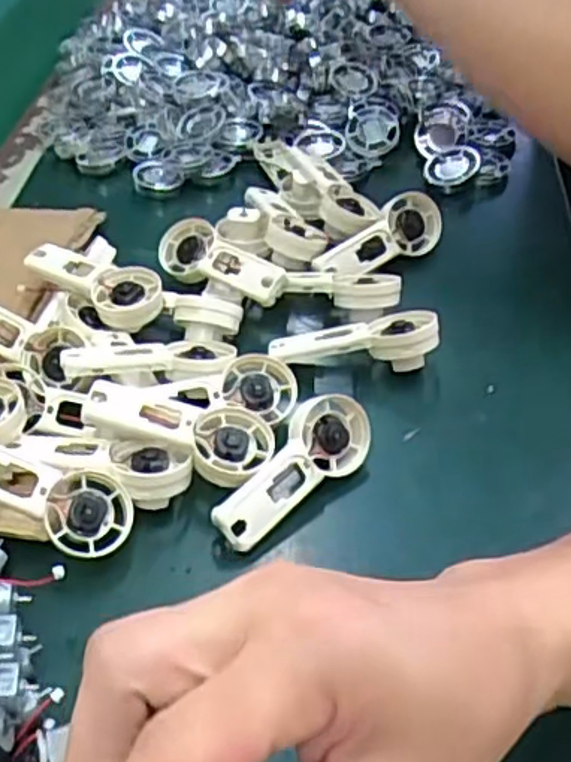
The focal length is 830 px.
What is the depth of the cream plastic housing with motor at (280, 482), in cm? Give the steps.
Opposite edges: (212, 524), (365, 410)
True size ≈ 9.3 cm
Size in the image = sqrt((365 - 212)^2 + (524 - 410)^2) = 191 px
Distance = focal length * true size / size in the image = 830 * 9.3 / 191 = 40.4 cm
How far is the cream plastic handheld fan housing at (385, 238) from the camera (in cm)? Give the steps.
Opposite edges: (321, 271), (422, 193)
True size ≈ 8.2 cm
Size in the image = sqrt((422 - 321)^2 + (271 - 193)^2) = 128 px
Distance = focal length * true size / size in the image = 830 * 8.2 / 128 = 53.2 cm
